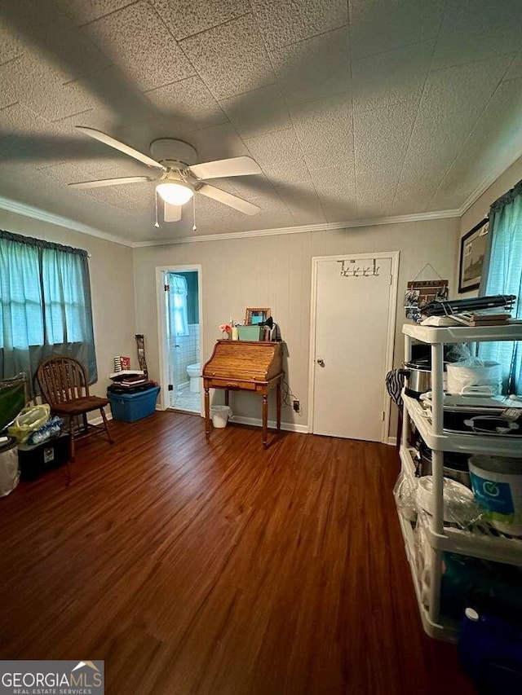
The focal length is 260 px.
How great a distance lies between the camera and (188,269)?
3.56m

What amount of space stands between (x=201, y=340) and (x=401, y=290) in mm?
2519

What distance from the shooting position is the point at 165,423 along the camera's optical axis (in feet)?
11.4

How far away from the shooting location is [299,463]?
252cm

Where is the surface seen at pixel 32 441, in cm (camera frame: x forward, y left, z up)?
(221, 194, -80)

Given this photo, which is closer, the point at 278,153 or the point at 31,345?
the point at 278,153

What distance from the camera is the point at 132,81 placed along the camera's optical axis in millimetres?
1115

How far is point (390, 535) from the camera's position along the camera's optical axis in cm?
167

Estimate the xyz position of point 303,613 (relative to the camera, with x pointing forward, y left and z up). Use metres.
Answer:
(1.22, -0.20, -1.25)

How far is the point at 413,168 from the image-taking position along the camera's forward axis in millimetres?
1779

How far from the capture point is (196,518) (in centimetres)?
180

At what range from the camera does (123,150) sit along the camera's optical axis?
3.98 ft

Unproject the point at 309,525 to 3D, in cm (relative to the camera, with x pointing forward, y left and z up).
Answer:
(175, -33, -120)

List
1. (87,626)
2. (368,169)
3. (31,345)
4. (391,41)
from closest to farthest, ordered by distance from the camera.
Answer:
(391,41) < (87,626) < (368,169) < (31,345)

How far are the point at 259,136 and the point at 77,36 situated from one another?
846mm

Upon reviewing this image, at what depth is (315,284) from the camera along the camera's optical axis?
299 cm

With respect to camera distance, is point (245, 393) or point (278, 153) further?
point (245, 393)

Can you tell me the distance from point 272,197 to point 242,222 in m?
0.69

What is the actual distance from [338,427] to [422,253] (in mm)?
2071

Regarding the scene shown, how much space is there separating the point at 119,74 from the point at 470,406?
200 cm

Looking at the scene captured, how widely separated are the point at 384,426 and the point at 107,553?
105 inches

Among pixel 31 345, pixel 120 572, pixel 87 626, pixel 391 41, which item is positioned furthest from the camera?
pixel 31 345
